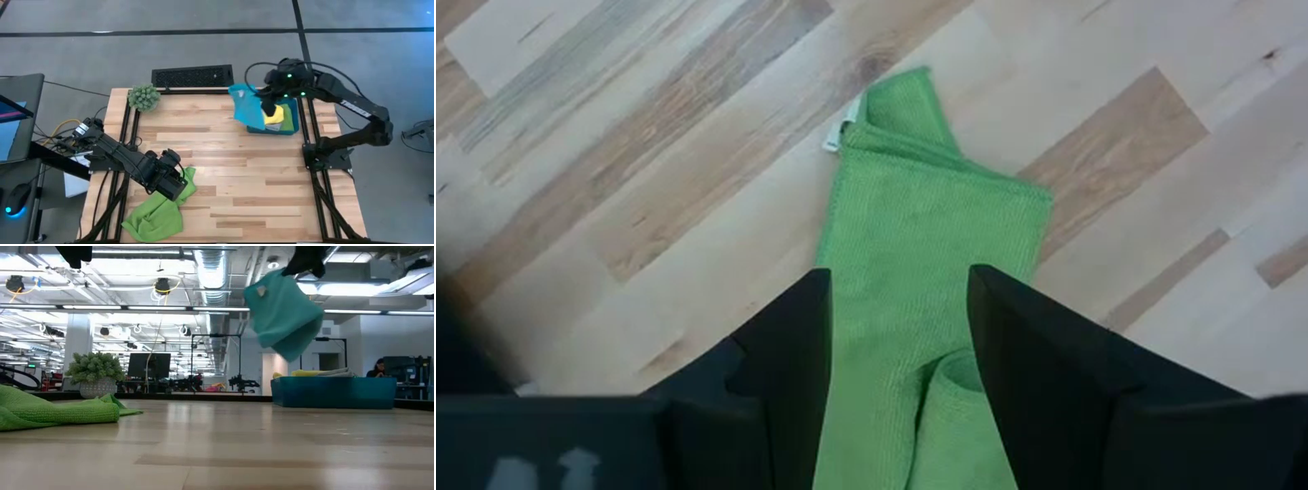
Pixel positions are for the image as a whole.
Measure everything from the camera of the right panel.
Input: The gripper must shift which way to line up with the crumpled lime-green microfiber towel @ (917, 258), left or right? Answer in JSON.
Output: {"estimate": "right"}
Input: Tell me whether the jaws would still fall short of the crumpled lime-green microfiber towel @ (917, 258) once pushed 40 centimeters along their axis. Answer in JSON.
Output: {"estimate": false}
